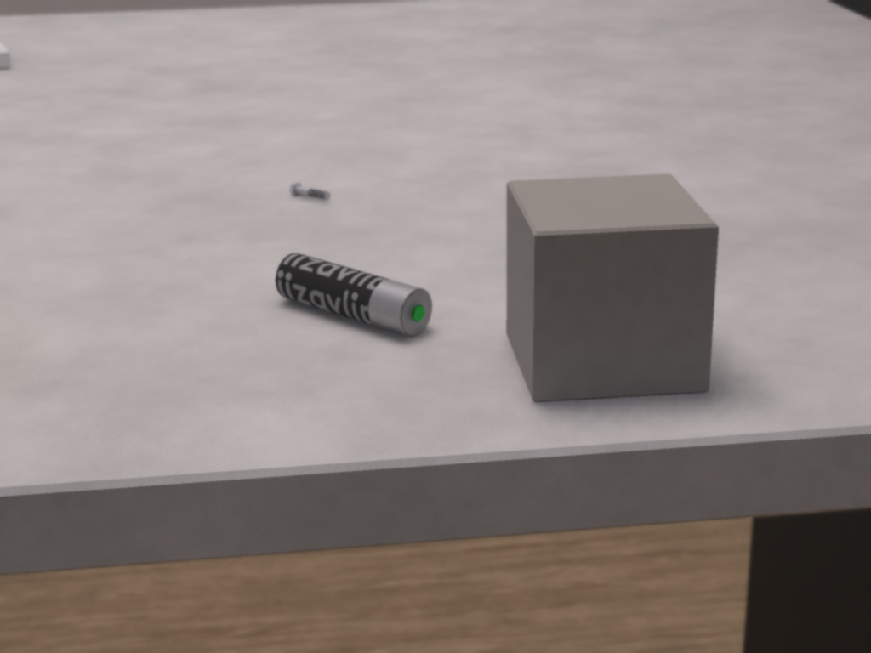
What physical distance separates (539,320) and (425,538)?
0.258 ft

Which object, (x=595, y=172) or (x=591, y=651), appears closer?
(x=595, y=172)

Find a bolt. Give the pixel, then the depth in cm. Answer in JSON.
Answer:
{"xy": [308, 191], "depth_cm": 70.0}

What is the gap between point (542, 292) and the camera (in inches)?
18.51

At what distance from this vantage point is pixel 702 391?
489mm

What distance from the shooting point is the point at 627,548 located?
2.236 metres

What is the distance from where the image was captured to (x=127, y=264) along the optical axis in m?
0.619

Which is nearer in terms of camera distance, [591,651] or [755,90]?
[755,90]

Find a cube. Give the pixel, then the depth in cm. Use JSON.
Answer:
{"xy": [610, 286], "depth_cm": 47.2}

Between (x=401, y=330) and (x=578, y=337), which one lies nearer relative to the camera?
(x=578, y=337)

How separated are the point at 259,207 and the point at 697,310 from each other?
275 mm

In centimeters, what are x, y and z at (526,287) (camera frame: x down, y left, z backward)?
(-1.3, -3.0, -48.6)

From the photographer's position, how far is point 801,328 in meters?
0.542

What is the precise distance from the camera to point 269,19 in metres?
1.149

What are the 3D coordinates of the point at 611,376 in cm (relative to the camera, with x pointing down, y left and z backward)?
(1.6, -5.8, -48.4)

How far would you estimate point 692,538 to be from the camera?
226.2 cm

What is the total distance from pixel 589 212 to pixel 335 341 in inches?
4.40

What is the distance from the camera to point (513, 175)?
0.734 meters

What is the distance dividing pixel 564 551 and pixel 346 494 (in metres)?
1.820
